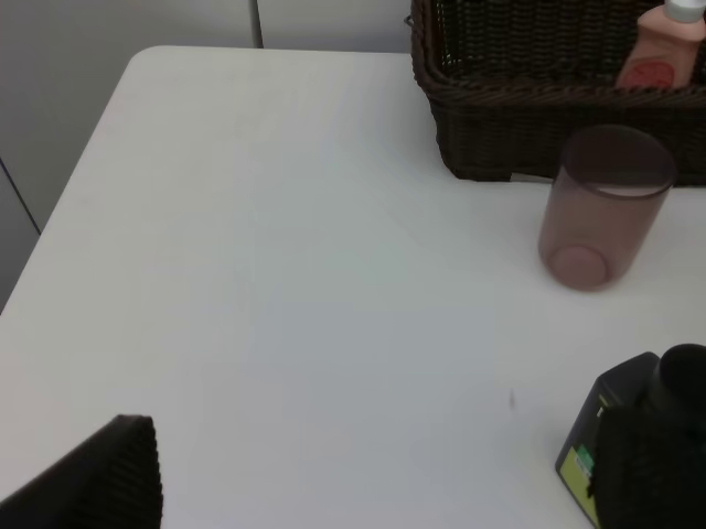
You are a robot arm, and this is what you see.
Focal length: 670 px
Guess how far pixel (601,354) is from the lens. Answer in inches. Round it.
17 inches
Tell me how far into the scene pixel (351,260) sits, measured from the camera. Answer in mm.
478 millimeters
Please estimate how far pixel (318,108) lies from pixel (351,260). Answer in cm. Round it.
18 centimeters
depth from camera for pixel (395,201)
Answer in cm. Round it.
52 centimeters
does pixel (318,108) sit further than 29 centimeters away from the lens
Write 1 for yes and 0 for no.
1
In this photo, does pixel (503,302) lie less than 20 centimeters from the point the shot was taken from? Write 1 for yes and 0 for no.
0
